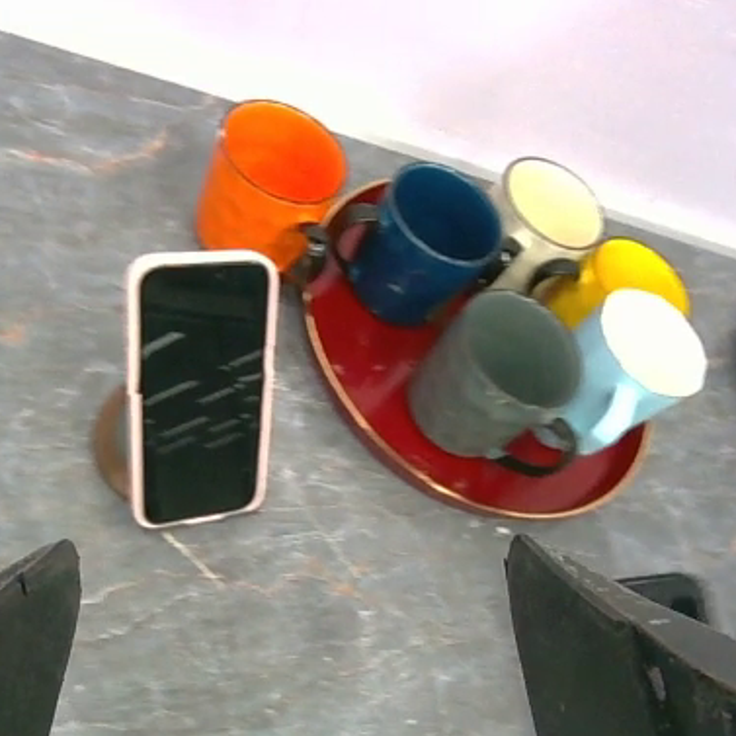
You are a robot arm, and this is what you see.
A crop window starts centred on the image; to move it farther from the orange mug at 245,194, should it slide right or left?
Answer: Right
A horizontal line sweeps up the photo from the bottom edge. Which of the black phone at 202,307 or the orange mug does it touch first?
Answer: The black phone
